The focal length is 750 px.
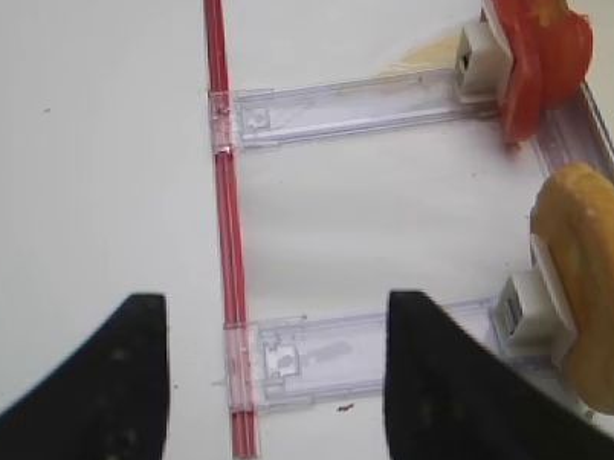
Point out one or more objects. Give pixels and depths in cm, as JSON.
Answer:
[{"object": "tomato slices", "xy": [539, 51], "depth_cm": 36.0}]

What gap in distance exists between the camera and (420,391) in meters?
0.099

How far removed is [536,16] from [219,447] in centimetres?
25.5

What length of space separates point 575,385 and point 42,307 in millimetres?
240

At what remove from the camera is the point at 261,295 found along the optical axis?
0.357 m

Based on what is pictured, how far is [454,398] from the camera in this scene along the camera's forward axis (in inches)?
3.38

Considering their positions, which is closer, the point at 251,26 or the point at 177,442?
the point at 177,442

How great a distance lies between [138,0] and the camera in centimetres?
45.5

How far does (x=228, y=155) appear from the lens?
396 millimetres

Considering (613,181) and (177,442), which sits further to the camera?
(613,181)

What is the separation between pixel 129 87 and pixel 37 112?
5.4cm

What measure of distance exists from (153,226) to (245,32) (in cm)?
13.6

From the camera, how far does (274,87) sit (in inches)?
16.38

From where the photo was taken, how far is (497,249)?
1.185 feet

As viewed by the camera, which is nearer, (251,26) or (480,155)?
(480,155)

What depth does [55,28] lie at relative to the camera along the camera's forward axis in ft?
1.475

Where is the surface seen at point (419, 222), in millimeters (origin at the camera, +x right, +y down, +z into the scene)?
(55, -4, 370)

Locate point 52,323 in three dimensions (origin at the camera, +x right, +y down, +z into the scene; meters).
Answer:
(-0.121, 0.044, 0.357)
